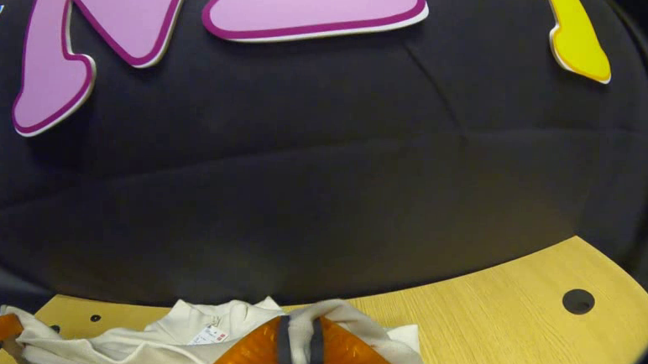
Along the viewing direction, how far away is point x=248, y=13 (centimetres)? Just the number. 14.6
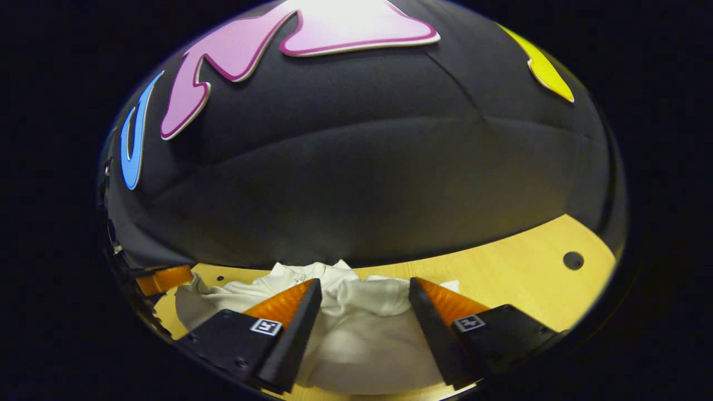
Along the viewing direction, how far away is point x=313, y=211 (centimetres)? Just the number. 24.7
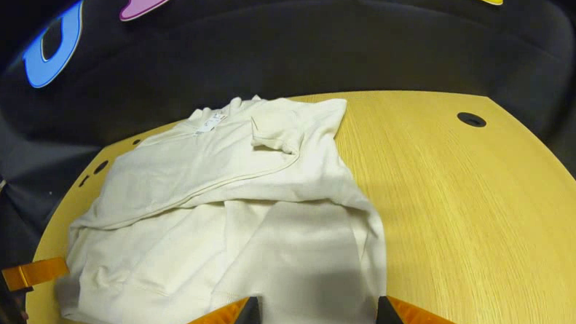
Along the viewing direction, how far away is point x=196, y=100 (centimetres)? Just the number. 40.6
